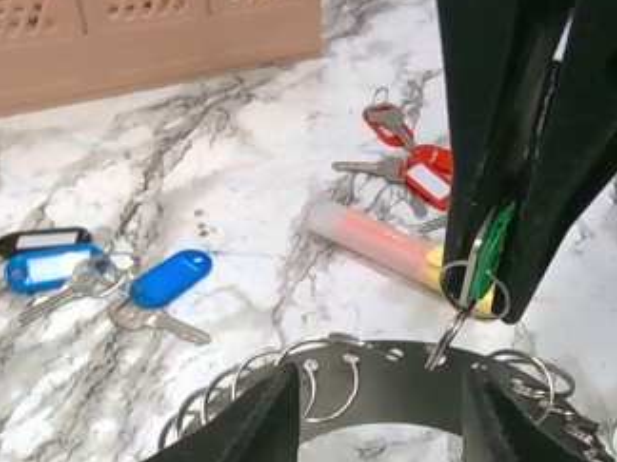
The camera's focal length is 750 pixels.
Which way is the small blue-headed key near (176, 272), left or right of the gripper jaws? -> Left.
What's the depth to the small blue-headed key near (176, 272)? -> Approx. 38.9 cm.
